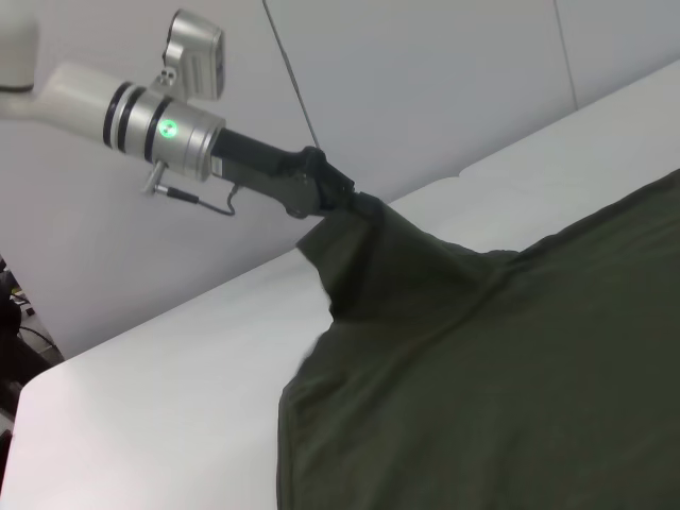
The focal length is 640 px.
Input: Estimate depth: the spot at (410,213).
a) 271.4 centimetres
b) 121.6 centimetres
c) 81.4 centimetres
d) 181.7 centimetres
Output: c
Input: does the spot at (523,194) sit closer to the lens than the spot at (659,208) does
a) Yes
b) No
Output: b
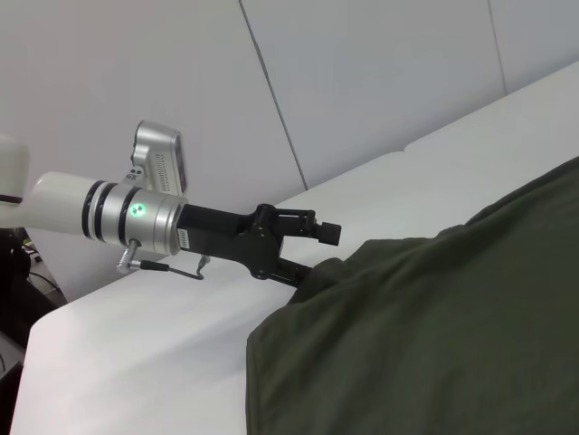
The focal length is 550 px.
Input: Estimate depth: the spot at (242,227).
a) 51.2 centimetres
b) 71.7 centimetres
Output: a
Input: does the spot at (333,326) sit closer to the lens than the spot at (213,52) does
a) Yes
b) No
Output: a
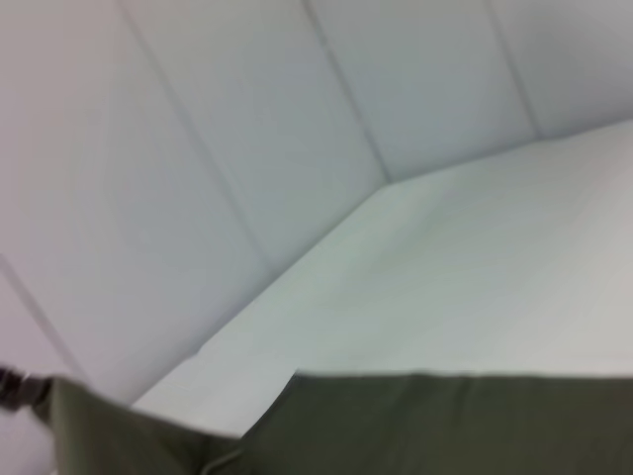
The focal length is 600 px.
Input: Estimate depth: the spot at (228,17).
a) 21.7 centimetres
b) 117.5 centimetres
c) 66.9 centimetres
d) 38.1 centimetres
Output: b
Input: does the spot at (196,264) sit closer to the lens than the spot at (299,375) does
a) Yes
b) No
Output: b
